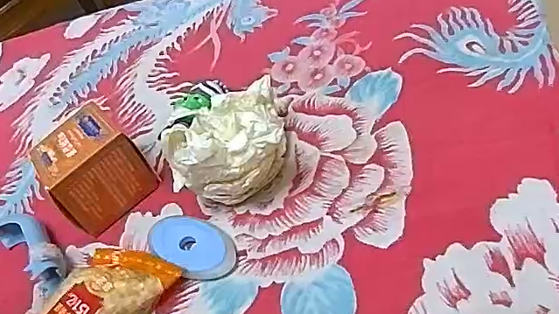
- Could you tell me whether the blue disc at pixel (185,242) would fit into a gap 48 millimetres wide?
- Yes
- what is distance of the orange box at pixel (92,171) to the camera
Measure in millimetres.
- It's roughly 261 millimetres from the lens.
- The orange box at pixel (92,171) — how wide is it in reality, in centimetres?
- Maybe 5.0 centimetres.
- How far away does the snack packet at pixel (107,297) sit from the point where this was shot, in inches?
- Close to 9.0 inches.
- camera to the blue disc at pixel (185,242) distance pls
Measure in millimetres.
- It's roughly 258 millimetres from the lens.
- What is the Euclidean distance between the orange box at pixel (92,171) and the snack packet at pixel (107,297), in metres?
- 0.069 metres
